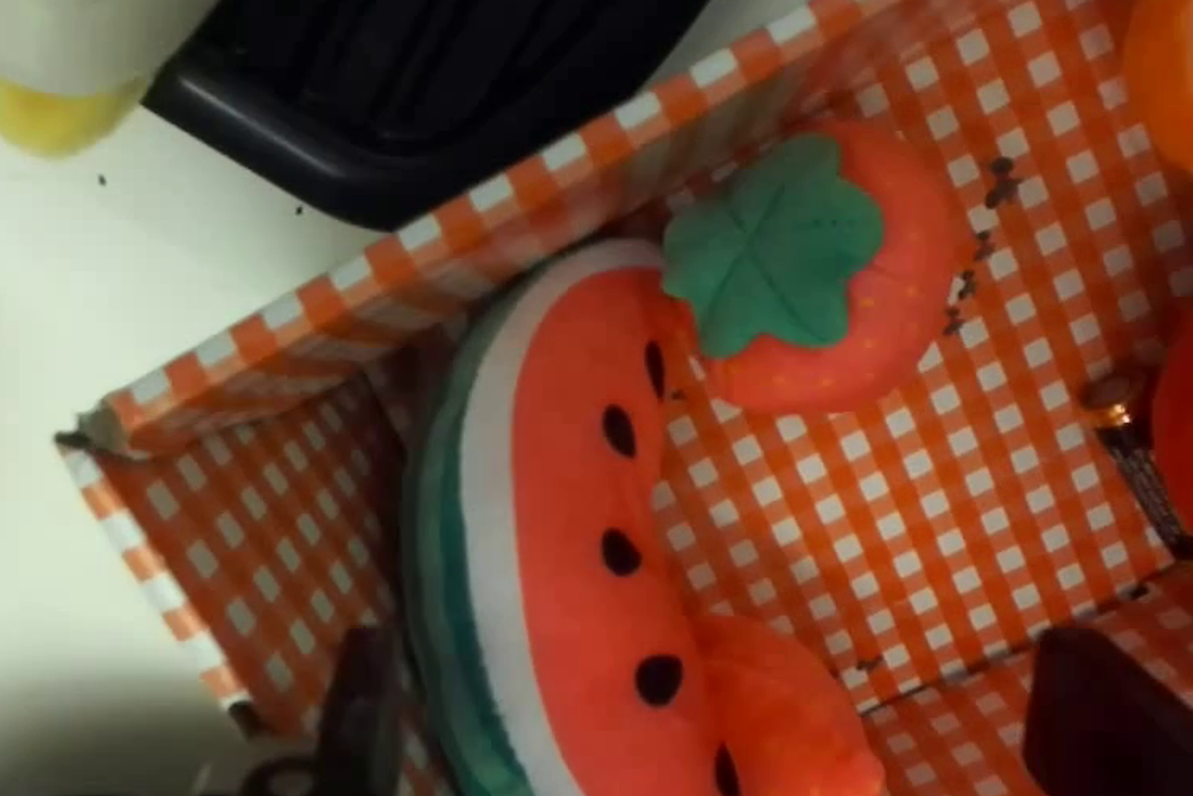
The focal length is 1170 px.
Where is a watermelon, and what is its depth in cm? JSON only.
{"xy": [574, 718], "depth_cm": 18.3}
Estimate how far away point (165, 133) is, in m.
0.244
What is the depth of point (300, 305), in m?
0.156
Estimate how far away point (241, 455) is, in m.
0.198
